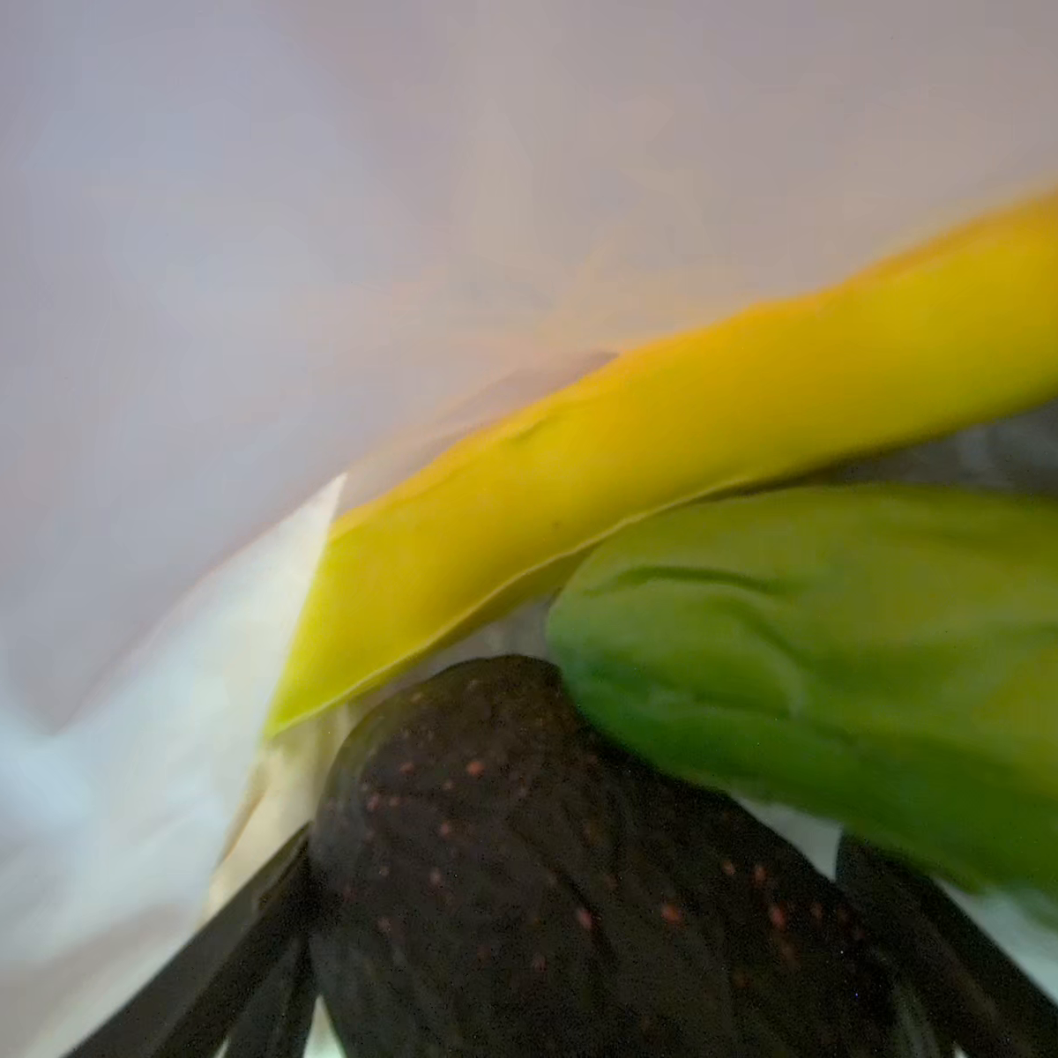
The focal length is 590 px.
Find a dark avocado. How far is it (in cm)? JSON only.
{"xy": [563, 905], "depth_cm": 6.6}
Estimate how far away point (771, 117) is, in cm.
11.2
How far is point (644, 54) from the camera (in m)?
0.12
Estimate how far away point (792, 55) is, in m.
0.11
